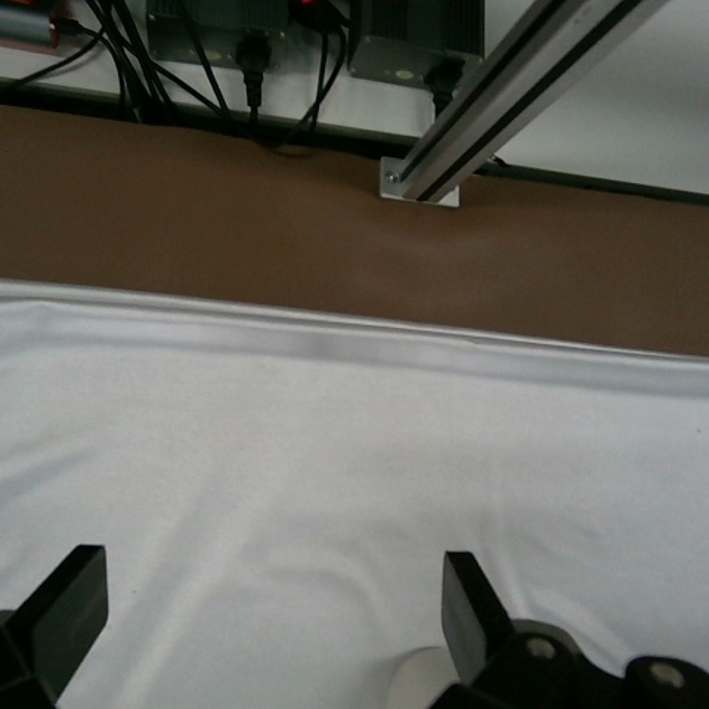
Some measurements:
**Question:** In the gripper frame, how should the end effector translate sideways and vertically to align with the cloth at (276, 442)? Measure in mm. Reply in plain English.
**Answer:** To line the gripper up with the cloth at (276, 442) in its own frame, it should move 20 millimetres left and 36 millimetres down.

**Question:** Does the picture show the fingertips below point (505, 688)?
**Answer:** No.

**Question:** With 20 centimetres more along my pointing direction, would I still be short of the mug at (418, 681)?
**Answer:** Yes

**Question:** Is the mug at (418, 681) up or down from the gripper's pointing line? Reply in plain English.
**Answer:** To aim directly at the mug at (418, 681), the end effector must shift, in its own frame, down.

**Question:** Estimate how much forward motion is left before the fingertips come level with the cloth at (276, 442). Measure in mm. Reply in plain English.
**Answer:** Along the gripper's pointing direction, the cloth at (276, 442) lies ahead of the fingertips by 326 millimetres.

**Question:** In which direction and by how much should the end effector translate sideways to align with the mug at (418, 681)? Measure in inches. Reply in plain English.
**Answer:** The side-to-side move that centers the gripper on the mug at (418, 681) is 3.9 inches right.

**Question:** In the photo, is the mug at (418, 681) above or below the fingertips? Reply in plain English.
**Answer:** The mug at (418, 681) appears below the fingertips in the photo.

